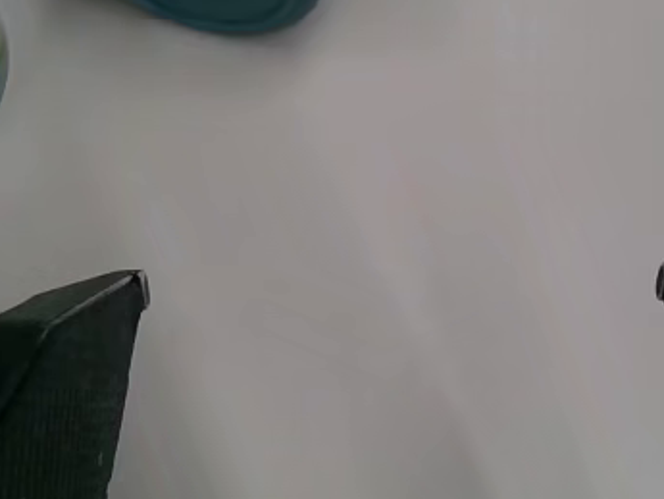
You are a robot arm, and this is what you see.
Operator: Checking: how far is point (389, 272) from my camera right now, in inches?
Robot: Approx. 6.7 in
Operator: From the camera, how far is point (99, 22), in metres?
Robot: Approx. 0.191 m
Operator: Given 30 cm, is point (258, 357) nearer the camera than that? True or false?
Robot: True
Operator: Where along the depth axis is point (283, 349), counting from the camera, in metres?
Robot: Approx. 0.164 m
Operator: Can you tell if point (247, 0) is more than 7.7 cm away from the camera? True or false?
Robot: True
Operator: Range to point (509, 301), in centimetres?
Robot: Approx. 16.9 cm
